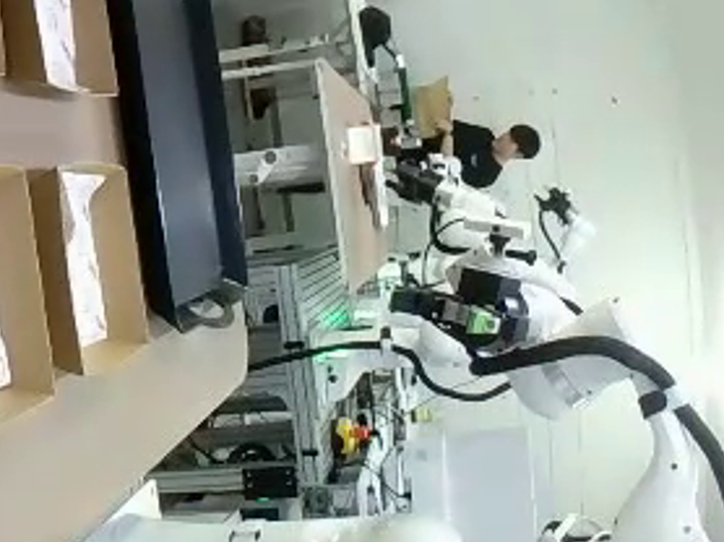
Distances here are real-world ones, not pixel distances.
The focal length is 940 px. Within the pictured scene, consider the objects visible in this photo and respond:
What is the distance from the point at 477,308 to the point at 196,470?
72.11 inches

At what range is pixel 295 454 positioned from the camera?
2656 millimetres

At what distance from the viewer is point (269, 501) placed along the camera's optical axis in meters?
2.68

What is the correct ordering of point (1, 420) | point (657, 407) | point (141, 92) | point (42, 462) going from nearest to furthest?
point (1, 420)
point (42, 462)
point (141, 92)
point (657, 407)

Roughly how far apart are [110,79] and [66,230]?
7.28 inches

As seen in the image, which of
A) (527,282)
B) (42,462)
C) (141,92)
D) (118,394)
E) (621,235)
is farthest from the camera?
(621,235)

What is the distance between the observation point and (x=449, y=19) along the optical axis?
15.977 feet

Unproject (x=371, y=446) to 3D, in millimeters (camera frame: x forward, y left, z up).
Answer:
(2926, -35, -547)

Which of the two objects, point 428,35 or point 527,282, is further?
point 428,35

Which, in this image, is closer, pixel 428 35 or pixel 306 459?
pixel 306 459

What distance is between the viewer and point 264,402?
2730mm

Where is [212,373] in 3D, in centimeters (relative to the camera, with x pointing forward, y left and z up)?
(97.8, 15.7, -10.8)

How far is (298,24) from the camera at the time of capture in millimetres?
4672

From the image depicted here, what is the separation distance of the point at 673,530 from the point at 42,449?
2.062 ft

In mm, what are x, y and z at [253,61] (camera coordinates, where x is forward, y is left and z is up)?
(4646, 516, 1056)

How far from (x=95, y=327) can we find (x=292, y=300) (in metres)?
1.94

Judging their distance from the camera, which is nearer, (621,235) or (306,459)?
(306,459)

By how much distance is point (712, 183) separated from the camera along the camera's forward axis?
454.0 cm

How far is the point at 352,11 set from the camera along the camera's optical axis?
4.08 meters

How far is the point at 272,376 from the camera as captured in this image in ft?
8.63

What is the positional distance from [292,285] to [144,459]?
1.89 meters

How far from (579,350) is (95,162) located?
1.715 feet

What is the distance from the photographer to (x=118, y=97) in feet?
2.64
